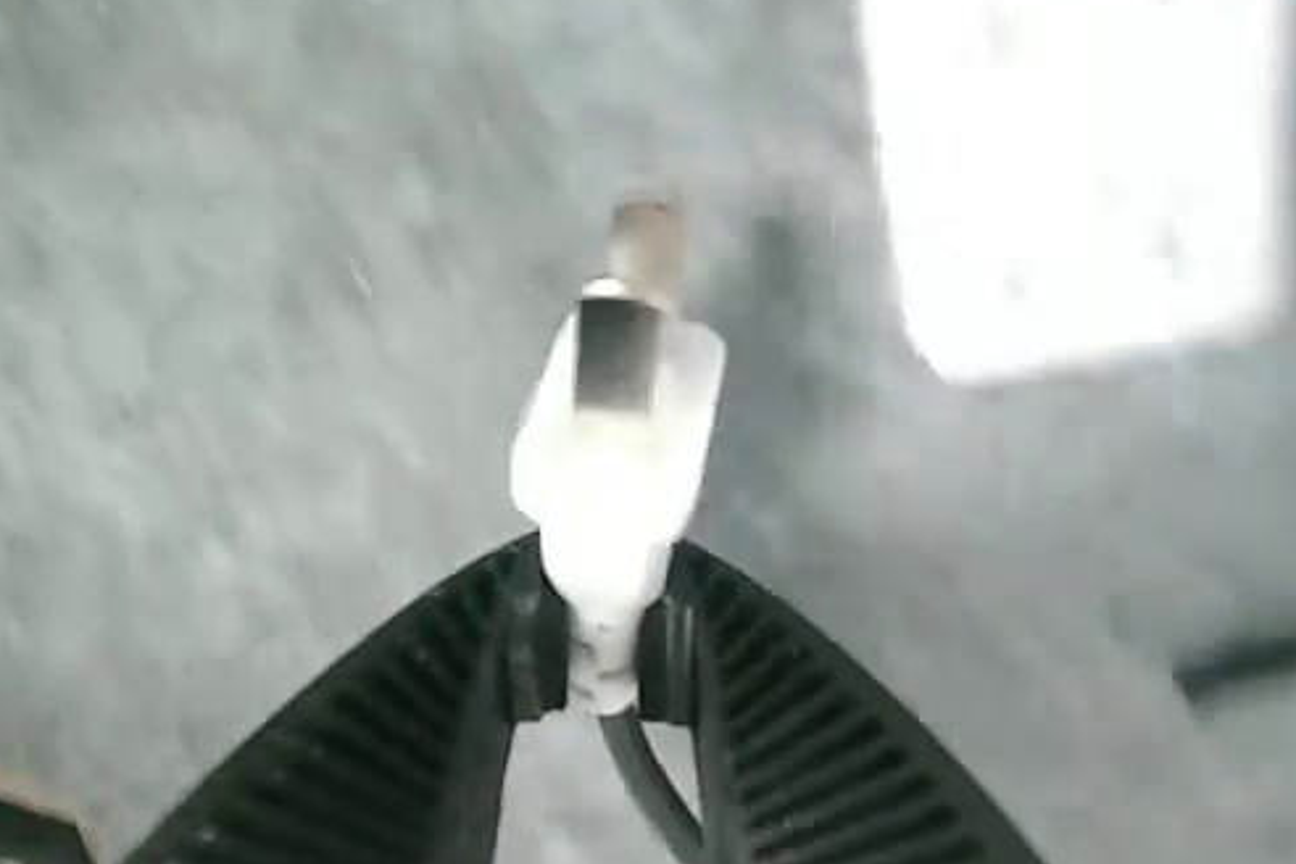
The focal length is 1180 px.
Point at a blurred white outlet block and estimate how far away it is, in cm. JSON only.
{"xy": [1070, 59], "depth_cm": 10.9}
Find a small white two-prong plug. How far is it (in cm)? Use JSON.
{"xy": [615, 428], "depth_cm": 10.8}
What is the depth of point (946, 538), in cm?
13.7
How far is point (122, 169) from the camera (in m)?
0.119
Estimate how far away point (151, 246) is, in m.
0.123
